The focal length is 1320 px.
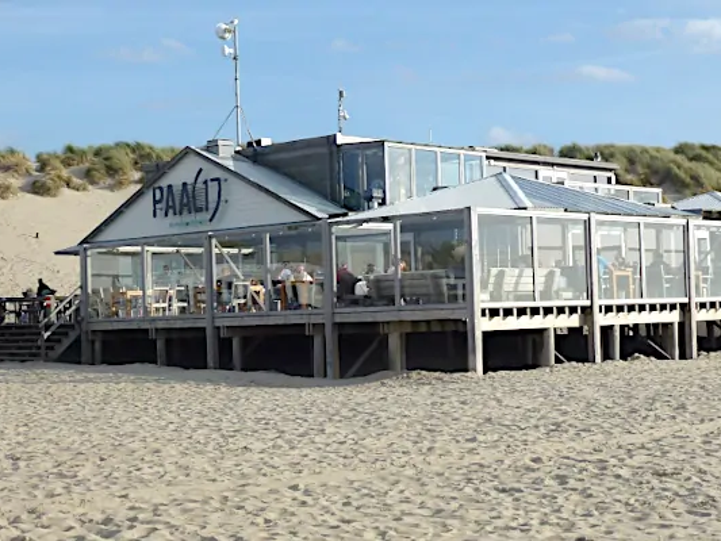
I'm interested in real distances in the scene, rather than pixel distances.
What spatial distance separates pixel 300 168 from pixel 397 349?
7.35 metres

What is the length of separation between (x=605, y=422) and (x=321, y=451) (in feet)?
9.97

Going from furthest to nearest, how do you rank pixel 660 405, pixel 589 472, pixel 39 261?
pixel 39 261, pixel 660 405, pixel 589 472

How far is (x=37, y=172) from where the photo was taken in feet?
176

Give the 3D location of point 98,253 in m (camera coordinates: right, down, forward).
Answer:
(-5.11, -0.33, 25.63)

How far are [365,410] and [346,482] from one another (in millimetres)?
4753

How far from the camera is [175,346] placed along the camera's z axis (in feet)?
79.5

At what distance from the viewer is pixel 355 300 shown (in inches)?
781

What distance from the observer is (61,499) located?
971 cm

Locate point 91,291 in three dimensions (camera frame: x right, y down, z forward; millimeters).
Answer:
(-5148, 401, 25164)

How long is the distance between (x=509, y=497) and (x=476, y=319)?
8662 millimetres

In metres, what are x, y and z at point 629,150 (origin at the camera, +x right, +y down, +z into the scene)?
(12.60, -5.61, 61.64)

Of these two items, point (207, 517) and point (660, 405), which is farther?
point (660, 405)

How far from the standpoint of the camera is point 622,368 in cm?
1910

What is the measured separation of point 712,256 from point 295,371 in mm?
7324

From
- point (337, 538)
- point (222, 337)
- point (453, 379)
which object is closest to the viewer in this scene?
point (337, 538)

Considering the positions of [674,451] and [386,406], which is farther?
[386,406]

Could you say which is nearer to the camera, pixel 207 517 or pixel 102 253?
pixel 207 517

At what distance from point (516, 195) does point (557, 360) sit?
320 cm

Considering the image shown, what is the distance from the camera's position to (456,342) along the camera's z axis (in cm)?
2183

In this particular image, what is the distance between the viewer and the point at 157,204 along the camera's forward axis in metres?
26.4

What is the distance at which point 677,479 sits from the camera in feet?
32.2

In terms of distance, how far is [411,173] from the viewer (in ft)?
82.0
